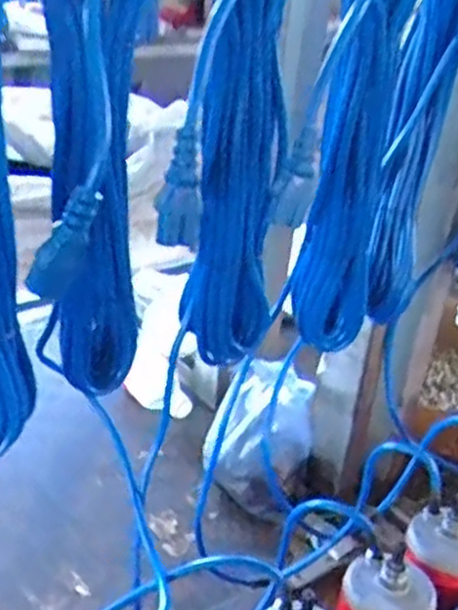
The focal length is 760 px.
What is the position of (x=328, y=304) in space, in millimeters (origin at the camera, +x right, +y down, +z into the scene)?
(85, -1, 652)

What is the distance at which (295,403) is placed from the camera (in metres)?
0.91

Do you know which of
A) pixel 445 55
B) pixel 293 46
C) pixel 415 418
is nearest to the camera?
pixel 445 55

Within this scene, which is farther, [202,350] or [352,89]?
[202,350]

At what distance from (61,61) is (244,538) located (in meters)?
0.64

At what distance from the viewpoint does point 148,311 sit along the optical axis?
4.192 feet

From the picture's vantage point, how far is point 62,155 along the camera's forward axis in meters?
0.45

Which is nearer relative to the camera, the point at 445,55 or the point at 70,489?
the point at 445,55

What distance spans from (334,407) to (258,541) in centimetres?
18.6

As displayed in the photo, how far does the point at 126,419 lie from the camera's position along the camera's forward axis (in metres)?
1.06

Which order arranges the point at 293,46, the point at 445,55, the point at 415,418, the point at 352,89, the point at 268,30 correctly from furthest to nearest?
the point at 415,418, the point at 293,46, the point at 445,55, the point at 352,89, the point at 268,30

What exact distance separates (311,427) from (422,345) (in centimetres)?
16.7

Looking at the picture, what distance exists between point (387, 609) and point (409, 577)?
0.03 meters

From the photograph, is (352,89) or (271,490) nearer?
(352,89)

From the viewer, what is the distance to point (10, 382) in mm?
463

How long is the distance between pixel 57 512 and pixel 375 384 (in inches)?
15.78

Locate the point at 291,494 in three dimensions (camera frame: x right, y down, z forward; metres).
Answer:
(0.076, 0.231, 0.924)

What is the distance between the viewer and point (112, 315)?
529mm

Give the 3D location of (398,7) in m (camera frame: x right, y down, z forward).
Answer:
(0.110, -0.194, 0.506)

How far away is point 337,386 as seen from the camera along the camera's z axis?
892 millimetres

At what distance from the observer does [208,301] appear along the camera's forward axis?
58.6 centimetres

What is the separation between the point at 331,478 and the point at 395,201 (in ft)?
1.37

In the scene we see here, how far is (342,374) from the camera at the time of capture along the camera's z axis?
0.88m
